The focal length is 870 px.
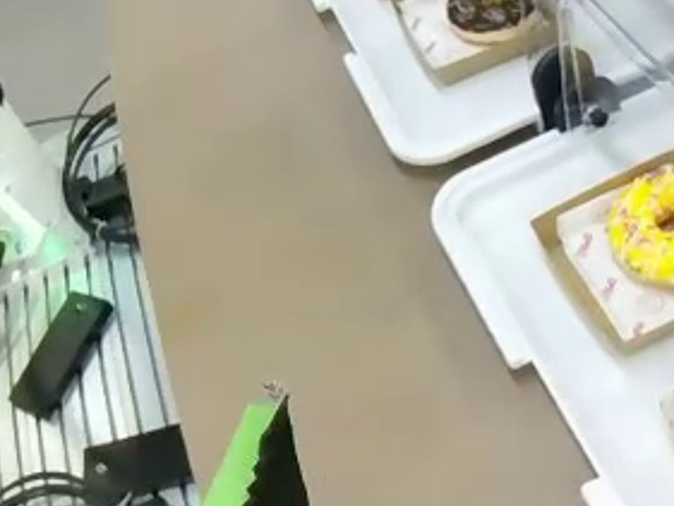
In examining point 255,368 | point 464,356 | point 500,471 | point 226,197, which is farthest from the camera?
point 226,197

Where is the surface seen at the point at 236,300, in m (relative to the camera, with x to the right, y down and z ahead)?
(-0.084, 0.040, 0.717)

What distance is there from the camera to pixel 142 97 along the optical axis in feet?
3.076

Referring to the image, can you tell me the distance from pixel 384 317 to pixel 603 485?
0.731 ft

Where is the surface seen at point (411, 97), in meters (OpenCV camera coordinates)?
(0.066, -0.142, 0.782)

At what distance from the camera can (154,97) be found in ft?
3.055

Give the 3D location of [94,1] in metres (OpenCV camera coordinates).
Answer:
(-0.894, -0.879, 2.961)

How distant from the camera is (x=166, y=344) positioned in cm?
71.4

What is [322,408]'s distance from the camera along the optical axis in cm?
62.9

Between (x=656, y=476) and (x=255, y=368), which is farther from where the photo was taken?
(x=255, y=368)

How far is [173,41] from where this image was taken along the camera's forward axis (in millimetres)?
982

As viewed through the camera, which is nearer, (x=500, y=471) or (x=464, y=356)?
(x=500, y=471)

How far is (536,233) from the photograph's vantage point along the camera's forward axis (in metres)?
0.625

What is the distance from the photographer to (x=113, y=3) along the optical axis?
1.090 m

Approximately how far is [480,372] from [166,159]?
41.2 cm

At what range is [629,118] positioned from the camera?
676mm

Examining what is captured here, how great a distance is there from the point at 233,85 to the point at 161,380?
312mm

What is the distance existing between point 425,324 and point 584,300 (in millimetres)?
119

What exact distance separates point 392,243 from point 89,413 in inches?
15.69

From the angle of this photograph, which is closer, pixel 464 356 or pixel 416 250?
pixel 464 356

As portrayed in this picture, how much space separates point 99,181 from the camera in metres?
1.051

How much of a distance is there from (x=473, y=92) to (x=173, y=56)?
380mm

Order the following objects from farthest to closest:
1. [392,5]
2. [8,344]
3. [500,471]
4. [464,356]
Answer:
1. [8,344]
2. [392,5]
3. [464,356]
4. [500,471]
